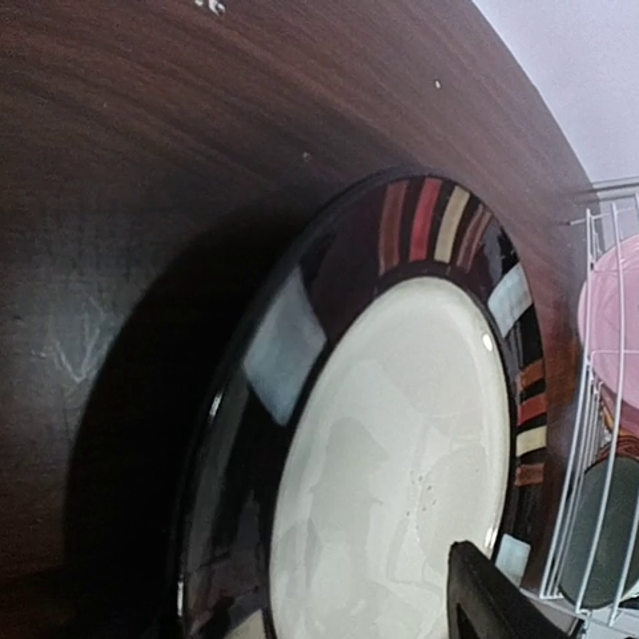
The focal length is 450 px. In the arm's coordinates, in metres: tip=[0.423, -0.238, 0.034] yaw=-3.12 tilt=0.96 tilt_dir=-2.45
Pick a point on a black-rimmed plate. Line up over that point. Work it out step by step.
Black-rimmed plate: at (373, 435)
Where the gripper would land: (287, 549)
Gap right in the image ≈ 0.036 m
Gap up in the image ≈ 0.026 m
Image right, in the arm's axes = (cos(yaw), sin(yaw)) = (cos(-3.12), sin(-3.12)) = (-1.000, -0.022)
Image up, in the arm's axes = (-sin(yaw), cos(yaw)) = (0.022, -1.000)
Move = gap right × image right + gap up × image up = 0.036 × (-1.000, -0.022) + 0.026 × (0.022, -1.000) = (-0.035, -0.027) m
Goal = tip + move = (0.423, -0.238) + (-0.035, -0.027) = (0.388, -0.265) m
Length of the move = √((-0.035)² + (-0.027)²) = 0.044 m
Lined up before the move (within 0.02 m)? 0.044 ≥ 0.02, so no
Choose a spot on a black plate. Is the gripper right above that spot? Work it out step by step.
Black plate: at (405, 225)
Where the gripper would land: (287, 549)
Gap right in the image ≈ 0.030 m
Gap up in the image ≈ 0.086 m
Image right, in the arm's axes = (cos(yaw), sin(yaw)) = (cos(-3.12), sin(-3.12)) = (-1.000, -0.022)
Image up, in the arm's axes = (-sin(yaw), cos(yaw)) = (0.022, -1.000)
Move = gap right × image right + gap up × image up = 0.030 × (-1.000, -0.022) + 0.086 × (0.022, -1.000) = (-0.028, -0.087) m
Goal = tip + move = (0.423, -0.238) + (-0.028, -0.087) = (0.395, -0.325) m
Length of the move = √((-0.028)² + (-0.087)²) = 0.091 m
Lined up (within 0.02 m)? 0.091 ≥ 0.02, so no
